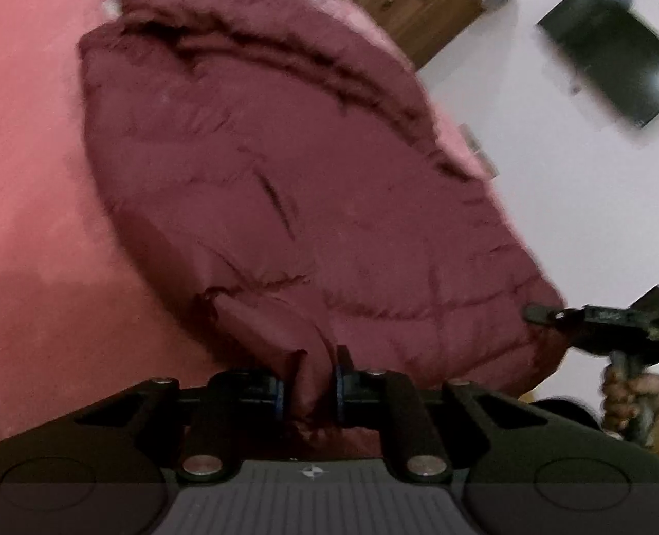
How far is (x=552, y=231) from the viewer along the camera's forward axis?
126.8 centimetres

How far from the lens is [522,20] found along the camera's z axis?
4.234 ft

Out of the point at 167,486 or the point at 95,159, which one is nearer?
the point at 167,486

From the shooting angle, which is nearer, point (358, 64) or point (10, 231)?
point (10, 231)

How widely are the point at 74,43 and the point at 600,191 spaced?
1517 mm

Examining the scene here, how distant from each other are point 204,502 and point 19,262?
4.31 inches

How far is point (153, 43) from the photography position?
0.190 meters

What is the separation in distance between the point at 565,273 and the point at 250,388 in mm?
1452

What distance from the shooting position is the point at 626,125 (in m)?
1.025

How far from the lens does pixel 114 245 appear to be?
13.3 cm

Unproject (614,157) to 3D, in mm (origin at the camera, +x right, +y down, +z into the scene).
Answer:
(1065, -407, 1077)

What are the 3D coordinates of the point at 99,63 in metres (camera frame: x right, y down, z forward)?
(-0.123, -0.109, 0.154)

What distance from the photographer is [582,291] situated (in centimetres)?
117.8

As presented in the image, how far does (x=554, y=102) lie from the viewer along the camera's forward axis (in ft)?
4.049

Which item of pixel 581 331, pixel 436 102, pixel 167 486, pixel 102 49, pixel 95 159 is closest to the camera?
pixel 167 486

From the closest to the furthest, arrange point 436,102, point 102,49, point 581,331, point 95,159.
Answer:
point 95,159, point 102,49, point 581,331, point 436,102

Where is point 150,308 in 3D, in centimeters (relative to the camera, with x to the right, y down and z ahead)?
(-6.8, 1.6, 13.2)

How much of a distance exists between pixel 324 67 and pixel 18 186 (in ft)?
0.837

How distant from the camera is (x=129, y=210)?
0.415 ft

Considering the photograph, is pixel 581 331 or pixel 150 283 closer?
pixel 150 283

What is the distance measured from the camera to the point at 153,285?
0.443 ft

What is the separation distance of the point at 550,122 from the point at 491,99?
0.299 metres

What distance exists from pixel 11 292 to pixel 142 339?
0.053 metres
